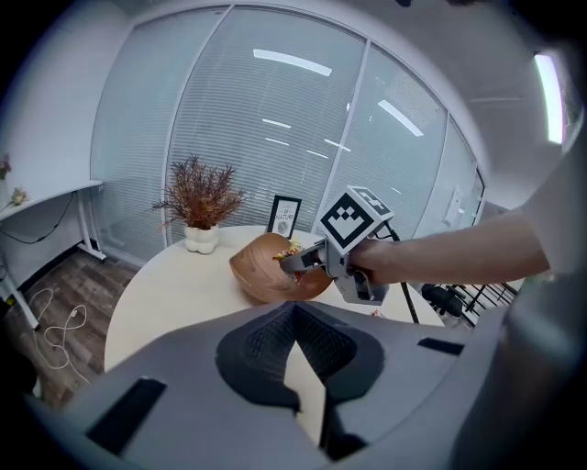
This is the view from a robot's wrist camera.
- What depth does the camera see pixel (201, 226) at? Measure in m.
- 0.347 m.
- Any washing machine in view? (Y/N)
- N.
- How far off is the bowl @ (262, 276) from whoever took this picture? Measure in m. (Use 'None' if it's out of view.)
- 0.353 m.
